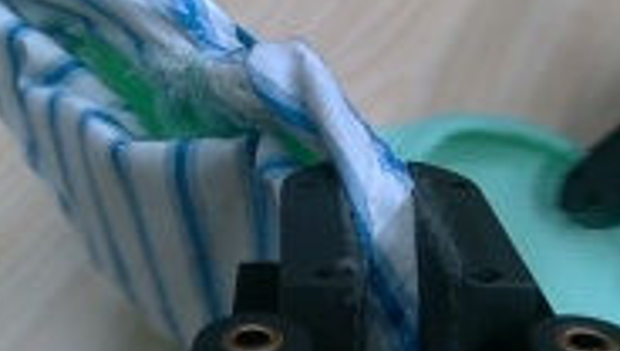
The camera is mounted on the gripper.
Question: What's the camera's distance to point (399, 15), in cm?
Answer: 31.3 centimetres

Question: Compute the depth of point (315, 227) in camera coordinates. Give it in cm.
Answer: 8.4 centimetres

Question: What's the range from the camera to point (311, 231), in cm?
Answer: 8.3 centimetres

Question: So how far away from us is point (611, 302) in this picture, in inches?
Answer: 9.2 inches

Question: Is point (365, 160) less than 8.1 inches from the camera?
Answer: Yes

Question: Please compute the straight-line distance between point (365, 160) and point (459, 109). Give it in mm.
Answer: 200 millimetres

